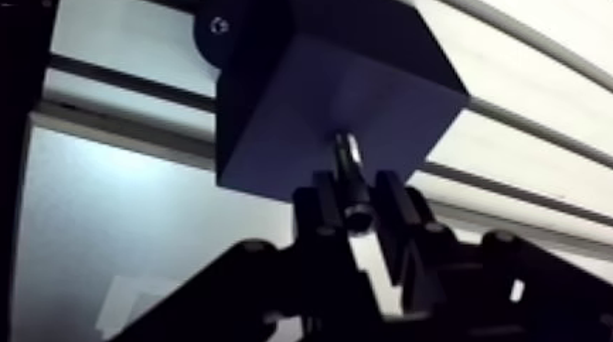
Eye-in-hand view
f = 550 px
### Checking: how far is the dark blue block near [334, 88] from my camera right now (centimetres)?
19 cm, roughly.

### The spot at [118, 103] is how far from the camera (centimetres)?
Around 26 cm.

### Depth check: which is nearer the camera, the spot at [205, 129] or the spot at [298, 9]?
The spot at [298, 9] is closer to the camera.

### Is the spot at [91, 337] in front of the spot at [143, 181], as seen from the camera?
no

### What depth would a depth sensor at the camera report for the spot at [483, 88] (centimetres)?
29 cm.

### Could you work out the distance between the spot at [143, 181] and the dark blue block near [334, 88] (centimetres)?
About 14 cm, straight-line.

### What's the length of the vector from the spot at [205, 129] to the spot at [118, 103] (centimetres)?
Roughly 5 cm in a straight line.

